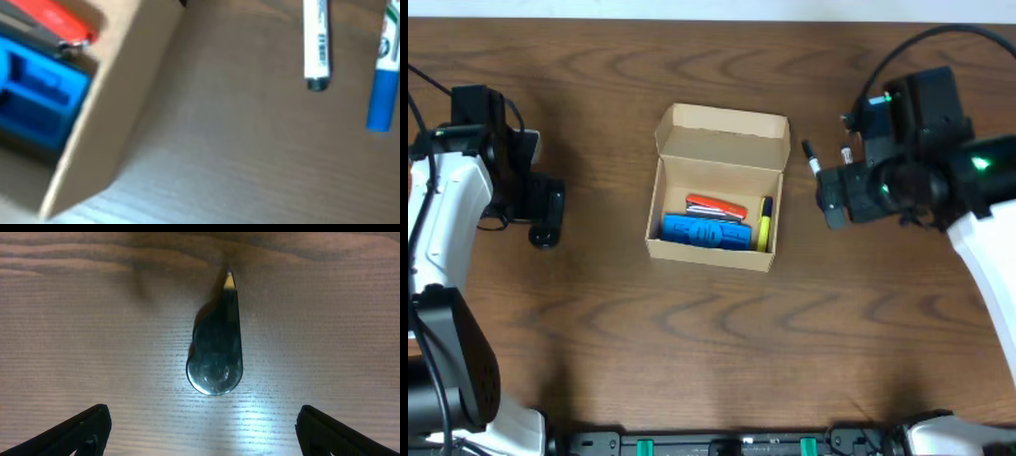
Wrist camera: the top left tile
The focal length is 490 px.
**Question:** Distance between the blue marker located at 394,25 and the spot at pixel 258,35 please
**Answer:** Approximately 8.6 cm

**Question:** Distance between the spot at pixel 94,94 and the spot at pixel 320,208 please
**Answer:** Approximately 17.2 cm

**Question:** Distance between the spot at pixel 234,43 and the spot at pixel 323,208 please
**Answer:** Approximately 12.4 cm

**Question:** Distance between the spot at pixel 30,123 and the spot at pixel 217,8 please
**Answer:** Approximately 14.3 cm

**Question:** Less than 60 cm from the camera: is that where the blue marker located at 394,25 is?
**Answer:** Yes

**Question:** Does the spot at pixel 30,123 sit beyond the 66 cm mark from the camera?
**Answer:** No

